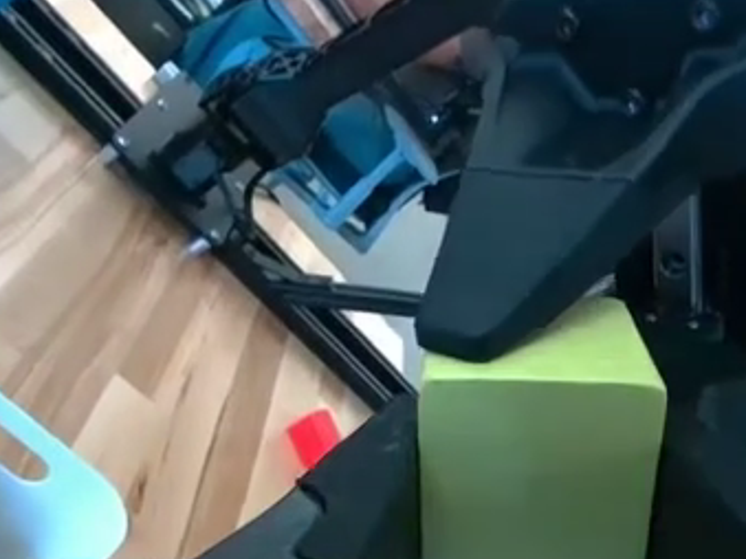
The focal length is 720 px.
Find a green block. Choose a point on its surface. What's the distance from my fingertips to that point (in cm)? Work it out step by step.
Where the fingertips would meet: at (526, 433), depth ≈ 11.0 cm
Green block: at (540, 421), depth ≈ 8.8 cm
Ahead = object depth - fingertip depth = 8.8 - 11.0 = -2.2 cm
Right of the fingertips ≈ 0.0 cm
Down from the fingertips ≈ -0.5 cm
Distance = √(ahead² + right² + down²) = √((-2.2)² + 0.0² + (-0.5)²) = 2.3 cm
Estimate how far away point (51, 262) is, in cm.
49.0
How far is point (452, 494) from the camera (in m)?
0.091
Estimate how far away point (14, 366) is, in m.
0.421
